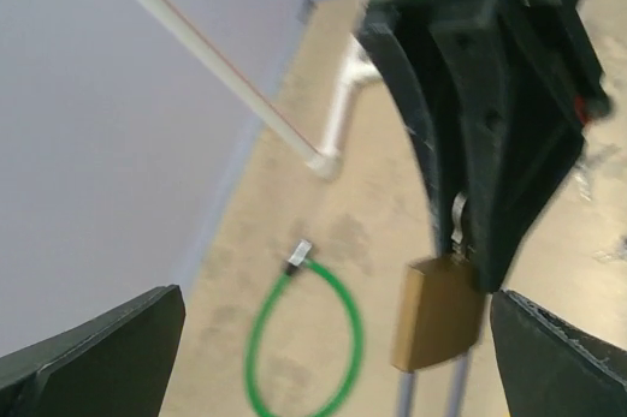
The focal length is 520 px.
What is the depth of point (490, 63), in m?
0.174
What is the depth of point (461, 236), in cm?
22.9
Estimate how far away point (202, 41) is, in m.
0.588
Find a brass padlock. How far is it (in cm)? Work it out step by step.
Position in the image: (444, 299)
Edges: (432, 364), (451, 253)
Size in the image = sqrt((451 - 432)^2 + (364 - 253)^2) = 113 px
Real size: about 4.7 cm
Depth = focal length * real size / size in the image = 520 * 4.7 / 113 = 21.6 cm
